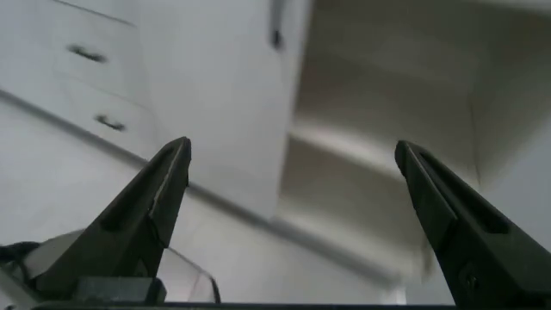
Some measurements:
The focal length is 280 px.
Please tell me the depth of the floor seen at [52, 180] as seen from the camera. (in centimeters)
94.5 cm
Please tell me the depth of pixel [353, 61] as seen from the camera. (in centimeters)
84.4 cm
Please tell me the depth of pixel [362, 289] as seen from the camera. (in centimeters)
74.3 cm
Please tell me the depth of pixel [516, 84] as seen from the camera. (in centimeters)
52.1 cm
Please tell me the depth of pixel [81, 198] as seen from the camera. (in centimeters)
90.5 cm
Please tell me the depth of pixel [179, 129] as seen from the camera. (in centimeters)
77.3 cm
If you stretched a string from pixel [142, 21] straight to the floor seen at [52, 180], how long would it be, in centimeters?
68.1 cm
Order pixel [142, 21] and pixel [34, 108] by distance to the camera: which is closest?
pixel [142, 21]
